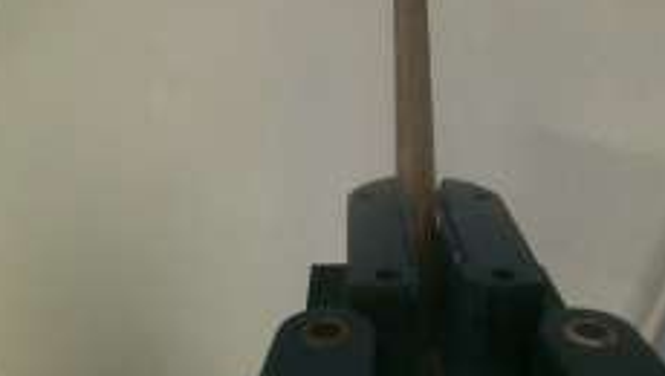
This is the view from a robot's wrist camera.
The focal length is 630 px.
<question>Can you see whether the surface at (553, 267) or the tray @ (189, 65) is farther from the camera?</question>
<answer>The tray @ (189, 65)</answer>
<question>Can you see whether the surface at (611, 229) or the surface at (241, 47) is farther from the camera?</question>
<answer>The surface at (241, 47)</answer>
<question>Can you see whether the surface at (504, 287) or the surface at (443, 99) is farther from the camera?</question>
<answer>The surface at (443, 99)</answer>
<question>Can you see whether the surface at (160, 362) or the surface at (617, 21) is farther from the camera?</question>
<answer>The surface at (160, 362)</answer>
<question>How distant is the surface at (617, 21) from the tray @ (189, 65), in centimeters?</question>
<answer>About 15.1 cm</answer>
